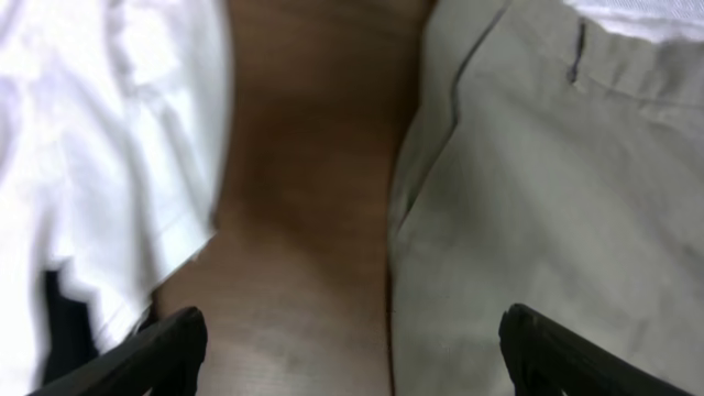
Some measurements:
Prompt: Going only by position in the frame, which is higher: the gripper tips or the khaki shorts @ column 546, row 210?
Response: the khaki shorts @ column 546, row 210

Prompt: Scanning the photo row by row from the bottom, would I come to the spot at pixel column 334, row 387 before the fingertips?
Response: yes

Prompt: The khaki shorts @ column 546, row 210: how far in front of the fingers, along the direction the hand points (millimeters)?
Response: 117 mm

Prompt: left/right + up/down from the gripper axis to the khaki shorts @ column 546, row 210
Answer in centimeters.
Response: right 11.4 cm, then down 2.7 cm

